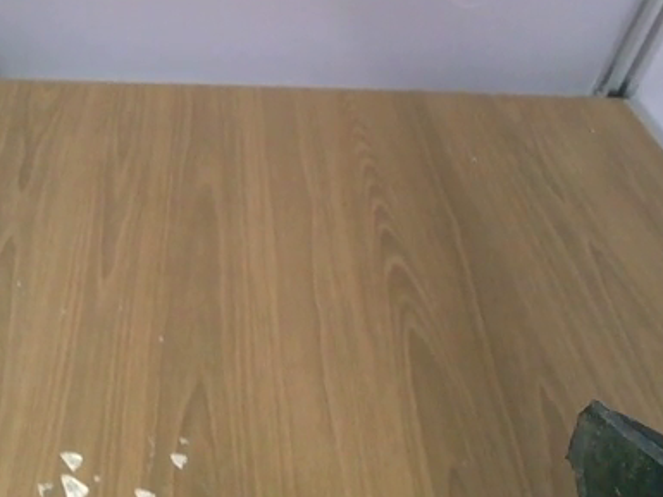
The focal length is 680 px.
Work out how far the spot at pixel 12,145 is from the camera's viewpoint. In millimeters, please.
529 mm.
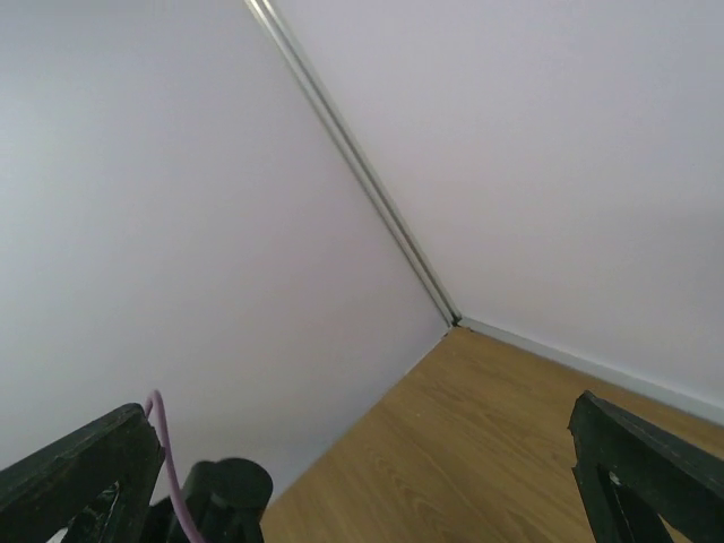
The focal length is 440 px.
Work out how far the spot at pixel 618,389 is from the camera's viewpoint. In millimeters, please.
584 mm.
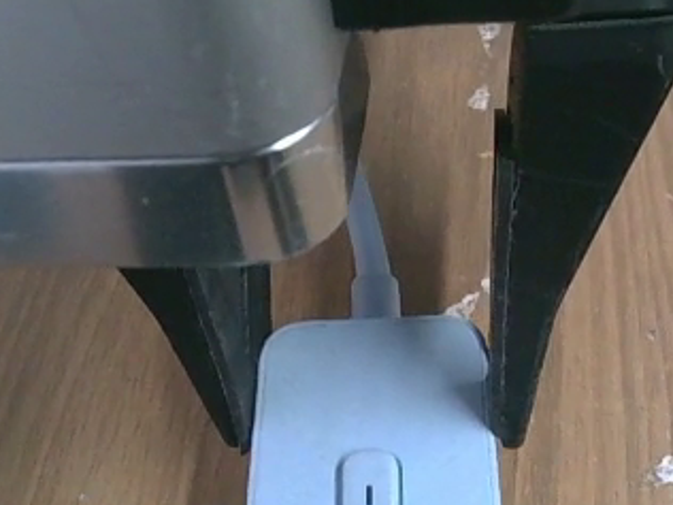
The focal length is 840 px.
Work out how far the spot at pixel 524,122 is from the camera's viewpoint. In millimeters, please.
109 mm.
